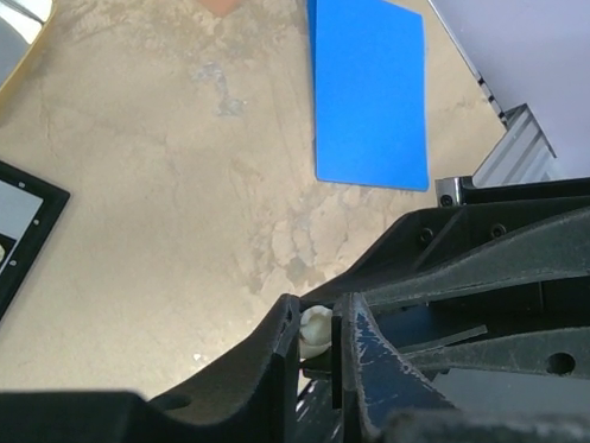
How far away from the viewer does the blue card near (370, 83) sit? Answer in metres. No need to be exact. around 0.58 metres
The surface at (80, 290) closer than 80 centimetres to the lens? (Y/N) Y
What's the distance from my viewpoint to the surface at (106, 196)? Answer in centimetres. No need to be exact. around 42 centimetres
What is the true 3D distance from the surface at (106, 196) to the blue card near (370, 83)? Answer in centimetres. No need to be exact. around 31 centimetres
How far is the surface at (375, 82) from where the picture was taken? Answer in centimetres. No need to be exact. around 58 centimetres
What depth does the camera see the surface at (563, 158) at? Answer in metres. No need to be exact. around 0.74 metres
